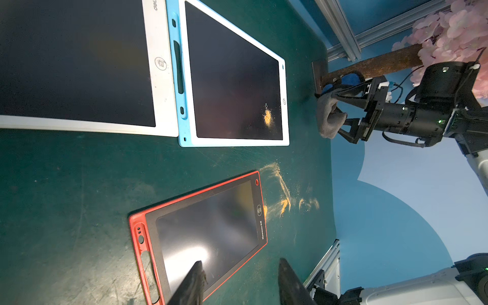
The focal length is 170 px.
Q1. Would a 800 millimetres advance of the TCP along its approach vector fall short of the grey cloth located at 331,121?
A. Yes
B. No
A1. B.

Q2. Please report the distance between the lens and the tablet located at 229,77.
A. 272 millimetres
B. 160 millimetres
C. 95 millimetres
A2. A.

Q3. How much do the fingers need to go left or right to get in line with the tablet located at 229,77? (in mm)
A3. left 18 millimetres

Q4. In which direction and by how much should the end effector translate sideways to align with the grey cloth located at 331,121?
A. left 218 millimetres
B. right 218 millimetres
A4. B.

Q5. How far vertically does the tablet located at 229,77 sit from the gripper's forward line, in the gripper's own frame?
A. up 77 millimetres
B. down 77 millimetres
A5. A.

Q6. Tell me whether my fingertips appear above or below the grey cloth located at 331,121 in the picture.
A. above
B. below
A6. B.

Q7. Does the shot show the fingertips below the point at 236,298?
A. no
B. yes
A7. A.

